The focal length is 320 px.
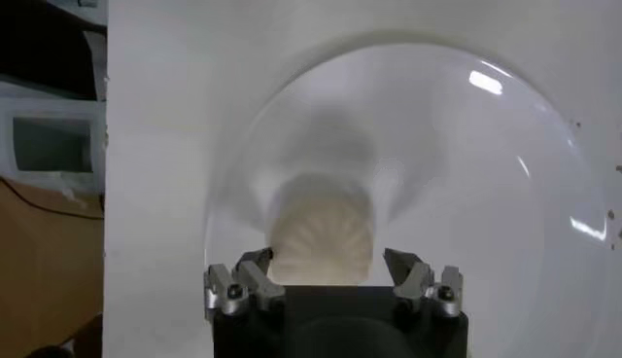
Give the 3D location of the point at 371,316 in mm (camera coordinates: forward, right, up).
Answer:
(141, 25, -58)

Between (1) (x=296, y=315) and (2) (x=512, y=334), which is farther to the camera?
(2) (x=512, y=334)

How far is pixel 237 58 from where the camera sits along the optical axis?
0.26 metres

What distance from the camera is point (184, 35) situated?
256 millimetres

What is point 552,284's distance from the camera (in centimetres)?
26.8

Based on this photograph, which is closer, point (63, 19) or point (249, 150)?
point (249, 150)

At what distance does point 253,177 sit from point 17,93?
792mm

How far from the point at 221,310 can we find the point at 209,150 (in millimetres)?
146

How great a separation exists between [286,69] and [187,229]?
5.89 inches

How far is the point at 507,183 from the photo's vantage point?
0.876ft

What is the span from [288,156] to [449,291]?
14.8 centimetres

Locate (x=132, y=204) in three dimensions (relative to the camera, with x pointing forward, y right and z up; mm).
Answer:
(250, -142, -17)

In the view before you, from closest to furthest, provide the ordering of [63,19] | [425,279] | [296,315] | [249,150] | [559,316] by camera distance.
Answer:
[296,315] → [425,279] → [249,150] → [559,316] → [63,19]

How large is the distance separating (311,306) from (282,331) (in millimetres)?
22

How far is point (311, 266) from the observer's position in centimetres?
23.9

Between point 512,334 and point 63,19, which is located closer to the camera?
point 512,334

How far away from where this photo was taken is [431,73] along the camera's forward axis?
0.25 metres

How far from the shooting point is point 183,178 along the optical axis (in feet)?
0.83

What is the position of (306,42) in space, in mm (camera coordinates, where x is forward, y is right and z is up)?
(262, -7, 114)

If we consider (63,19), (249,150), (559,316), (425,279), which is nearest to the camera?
(425,279)

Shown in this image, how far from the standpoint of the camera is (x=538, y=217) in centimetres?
26.8

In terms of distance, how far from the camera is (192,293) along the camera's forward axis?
252 mm

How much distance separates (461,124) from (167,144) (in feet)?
0.77
